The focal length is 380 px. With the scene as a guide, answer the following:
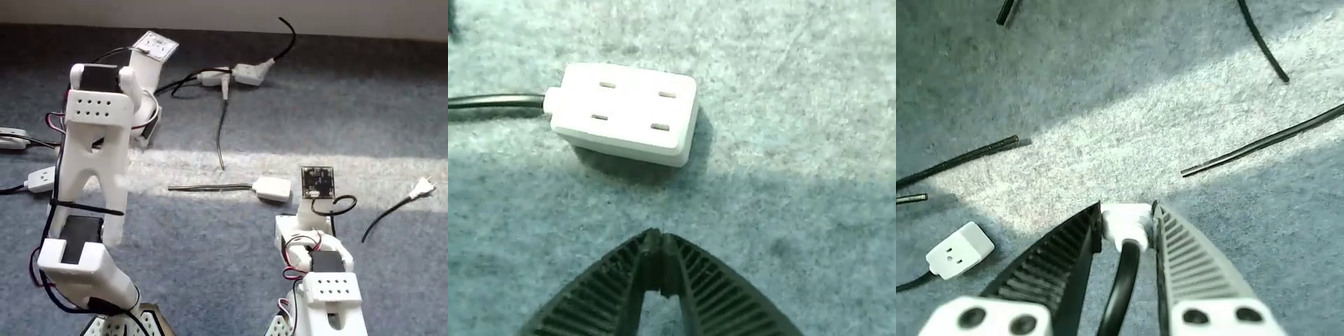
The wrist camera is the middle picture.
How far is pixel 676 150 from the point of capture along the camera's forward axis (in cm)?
13.1

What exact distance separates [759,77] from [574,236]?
9.5 cm

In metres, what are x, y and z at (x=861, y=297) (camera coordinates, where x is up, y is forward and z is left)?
(-0.047, 0.134, -0.068)

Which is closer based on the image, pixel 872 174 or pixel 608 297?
pixel 608 297

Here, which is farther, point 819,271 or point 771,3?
point 771,3

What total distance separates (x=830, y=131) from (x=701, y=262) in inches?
3.10

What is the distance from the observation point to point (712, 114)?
15.0 centimetres

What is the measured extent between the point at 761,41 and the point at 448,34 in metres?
0.130

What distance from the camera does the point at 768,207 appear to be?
0.465 ft

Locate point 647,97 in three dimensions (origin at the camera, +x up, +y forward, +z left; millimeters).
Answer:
(25, 134, 9)

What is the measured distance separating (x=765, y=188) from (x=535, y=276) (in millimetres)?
91

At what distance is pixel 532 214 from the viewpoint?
5.76 inches

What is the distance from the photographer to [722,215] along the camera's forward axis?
14.2cm

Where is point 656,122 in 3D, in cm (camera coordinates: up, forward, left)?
(1.6, 13.1, 0.5)

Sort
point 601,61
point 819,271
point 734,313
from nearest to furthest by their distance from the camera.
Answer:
point 734,313 < point 819,271 < point 601,61

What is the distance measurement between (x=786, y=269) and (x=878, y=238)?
0.036m

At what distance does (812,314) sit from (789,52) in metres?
0.102

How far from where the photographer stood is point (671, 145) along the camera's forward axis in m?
0.129

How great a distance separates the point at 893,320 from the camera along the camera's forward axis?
132 millimetres

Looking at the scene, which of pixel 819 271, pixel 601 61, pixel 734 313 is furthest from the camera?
pixel 601 61

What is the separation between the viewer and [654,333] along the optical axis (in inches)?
5.34

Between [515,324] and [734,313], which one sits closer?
[734,313]

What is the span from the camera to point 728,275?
0.324ft
